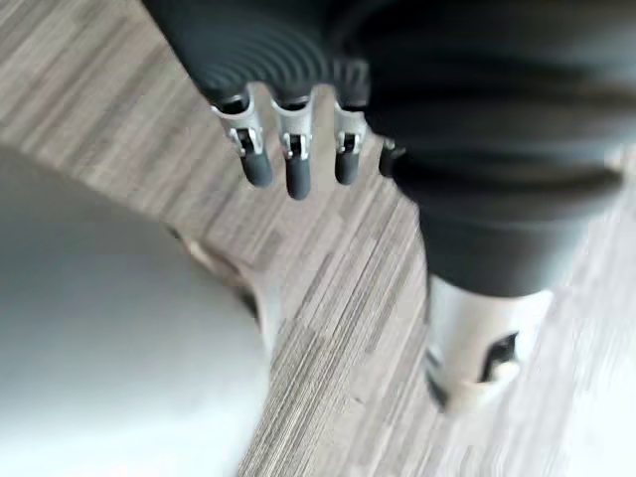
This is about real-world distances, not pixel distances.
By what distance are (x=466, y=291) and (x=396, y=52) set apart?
55mm

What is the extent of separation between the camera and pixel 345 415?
0.634 m

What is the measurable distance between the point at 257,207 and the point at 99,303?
1.492 feet

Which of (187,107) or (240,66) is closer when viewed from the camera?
(240,66)

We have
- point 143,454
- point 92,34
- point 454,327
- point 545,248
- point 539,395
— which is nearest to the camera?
point 545,248

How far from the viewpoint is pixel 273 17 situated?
0.062 metres

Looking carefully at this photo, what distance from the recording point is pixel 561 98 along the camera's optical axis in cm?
5.0

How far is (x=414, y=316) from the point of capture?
714 mm

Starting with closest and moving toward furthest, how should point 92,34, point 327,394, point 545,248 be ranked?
point 545,248 → point 92,34 → point 327,394

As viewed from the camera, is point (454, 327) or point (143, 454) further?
point (143, 454)

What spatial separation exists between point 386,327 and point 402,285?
0.341 ft

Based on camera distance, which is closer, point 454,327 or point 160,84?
point 454,327

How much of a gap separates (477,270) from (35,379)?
5.43 inches

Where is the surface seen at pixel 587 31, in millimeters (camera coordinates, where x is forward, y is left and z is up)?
(44, -39, 32)

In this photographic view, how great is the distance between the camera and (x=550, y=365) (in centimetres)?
92.9

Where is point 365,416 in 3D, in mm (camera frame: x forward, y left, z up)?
(654, -84, -369)

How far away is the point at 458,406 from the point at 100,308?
0.452ft

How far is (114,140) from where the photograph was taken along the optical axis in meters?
0.474

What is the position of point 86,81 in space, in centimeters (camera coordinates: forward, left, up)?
(46.1, 36.9, 25.5)

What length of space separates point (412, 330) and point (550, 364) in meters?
0.558

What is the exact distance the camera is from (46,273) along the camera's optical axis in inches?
4.38

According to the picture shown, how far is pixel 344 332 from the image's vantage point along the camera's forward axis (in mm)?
636

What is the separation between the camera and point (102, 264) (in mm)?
128
